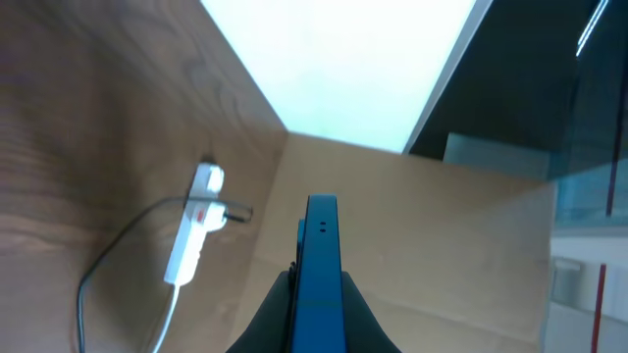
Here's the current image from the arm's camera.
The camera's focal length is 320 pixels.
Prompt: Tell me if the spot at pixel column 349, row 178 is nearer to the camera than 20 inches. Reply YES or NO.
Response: NO.

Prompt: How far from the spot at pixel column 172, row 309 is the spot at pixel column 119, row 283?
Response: 6.3 inches.

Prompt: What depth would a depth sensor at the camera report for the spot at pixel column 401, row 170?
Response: 35.8 inches.

